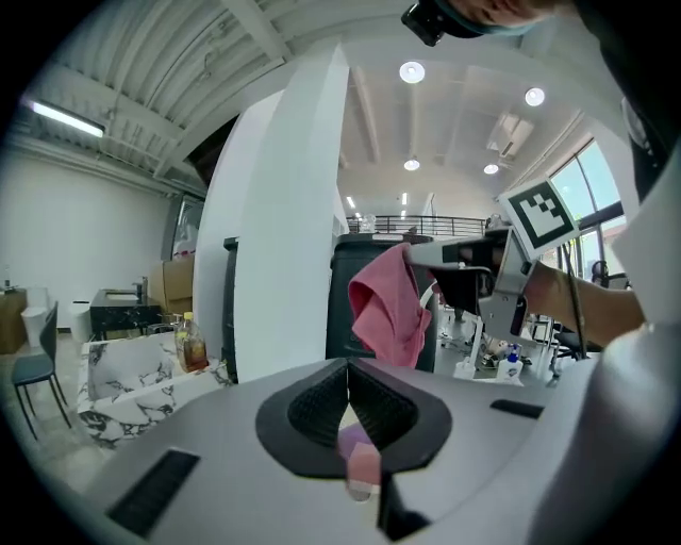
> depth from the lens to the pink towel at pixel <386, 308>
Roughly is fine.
Close to 17 cm.
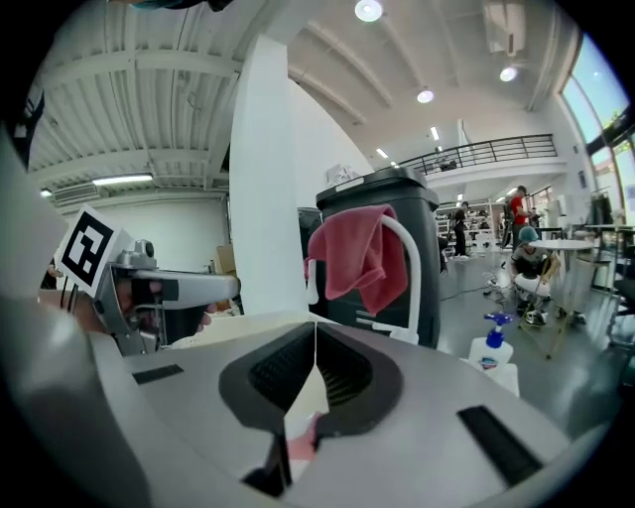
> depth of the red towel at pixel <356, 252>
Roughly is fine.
Close to 23 cm.
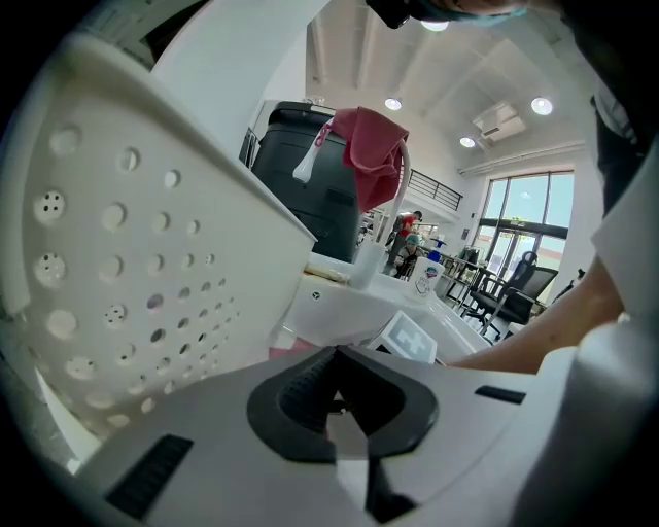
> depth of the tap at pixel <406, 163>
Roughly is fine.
Close to 27 cm.
